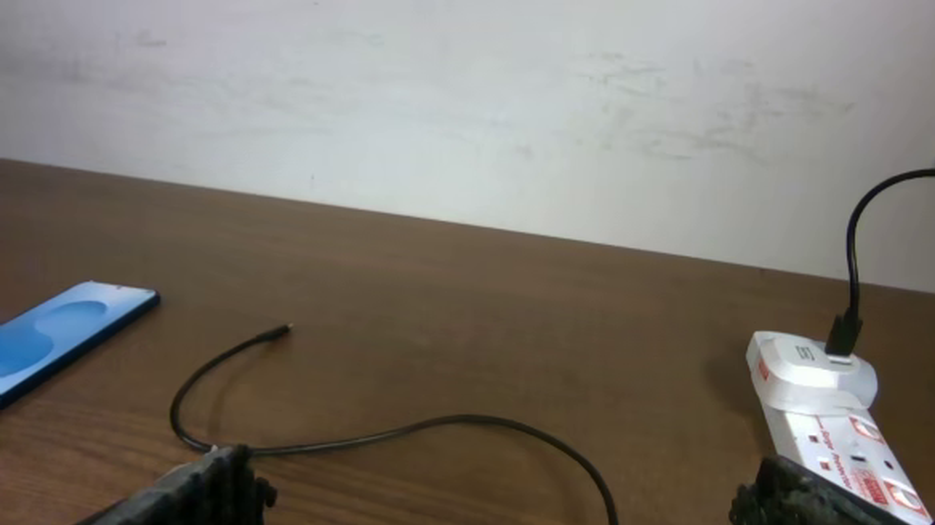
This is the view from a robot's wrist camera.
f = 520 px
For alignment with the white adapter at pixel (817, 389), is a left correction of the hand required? no
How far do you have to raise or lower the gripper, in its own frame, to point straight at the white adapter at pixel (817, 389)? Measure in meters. down 0.127 m
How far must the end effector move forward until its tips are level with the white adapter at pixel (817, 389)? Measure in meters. 0.204 m
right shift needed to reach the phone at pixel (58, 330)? no
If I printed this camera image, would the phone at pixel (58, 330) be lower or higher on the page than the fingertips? higher
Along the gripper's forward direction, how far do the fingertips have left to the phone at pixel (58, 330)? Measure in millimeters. 264 mm
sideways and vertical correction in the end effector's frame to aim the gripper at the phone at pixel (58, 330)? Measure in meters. left 0.340 m and down 0.120 m
